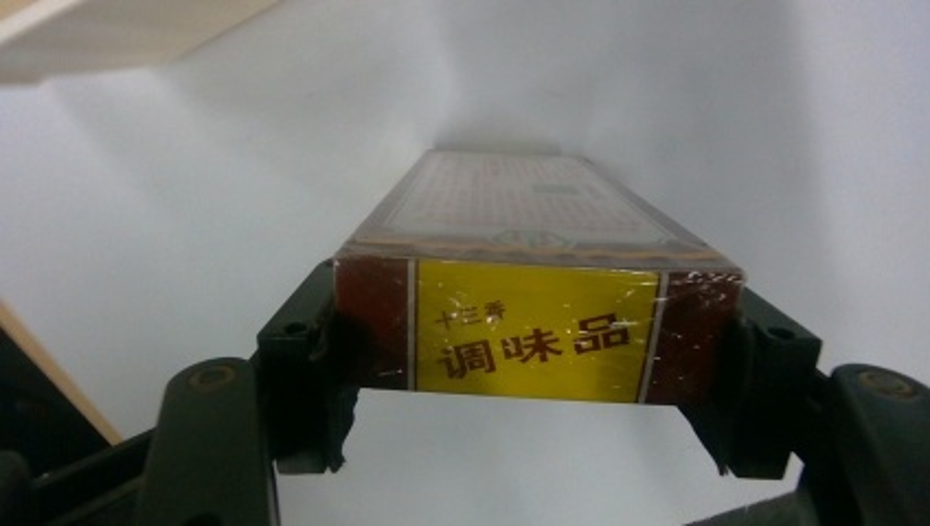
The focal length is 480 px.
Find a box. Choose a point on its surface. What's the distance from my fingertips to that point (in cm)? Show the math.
Where the fingertips would meet: pixel (501, 290), depth ≈ 11.2 cm
Box: pixel (527, 290), depth ≈ 6.9 cm
Ahead = object depth - fingertip depth = 6.9 - 11.2 = -4.3 cm
Right of the fingertips ≈ 0.0 cm
Down from the fingertips ≈ -0.3 cm
Distance = √(ahead² + right² + down²) = √((-4.3)² + 0.0² + (-0.3)²) = 4.3 cm
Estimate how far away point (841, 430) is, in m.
0.06
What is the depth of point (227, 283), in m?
0.21
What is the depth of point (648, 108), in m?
0.18
